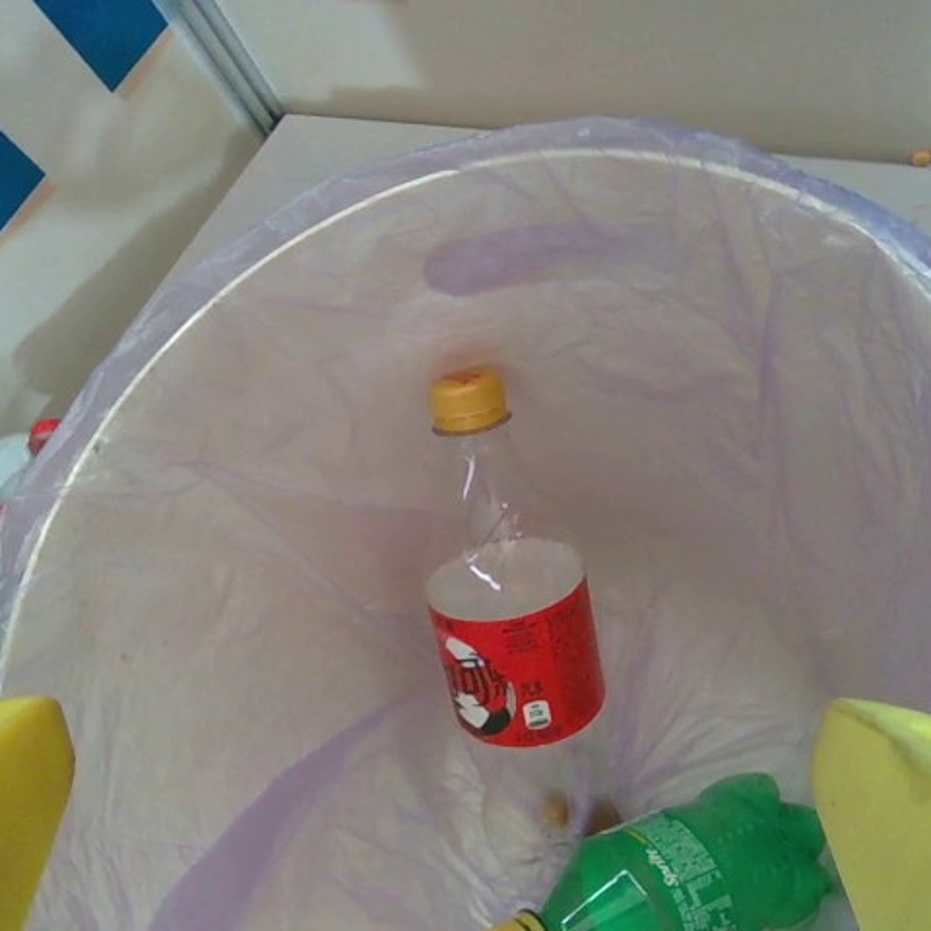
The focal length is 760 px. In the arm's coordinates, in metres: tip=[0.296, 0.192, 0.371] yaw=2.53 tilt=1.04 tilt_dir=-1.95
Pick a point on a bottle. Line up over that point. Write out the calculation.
Bottle: pixel (505, 582)
Going straight down, the gripper lands at: (692, 865)
Offset right in the image ≈ -0.046 m
Offset up in the image ≈ 0.099 m
Image right, in the arm's axes = (cos(yaw), sin(yaw)) = (cos(2.53), sin(2.53)) = (-0.819, 0.574)
Image up, in the arm's axes = (-sin(yaw), cos(yaw)) = (-0.574, -0.819)
Move = offset right × image right + offset up × image up = -0.046 × (-0.819, 0.574) + 0.099 × (-0.574, -0.819) = (-0.019, -0.107) m
New position = tip + move = (0.296, 0.192) + (-0.019, -0.107) = (0.277, 0.085) m
Distance to move = √((-0.019)² + (-0.107)²) = 0.109 m
Lined up before the move (within 0.02 m)? 0.109 ≥ 0.02, so no
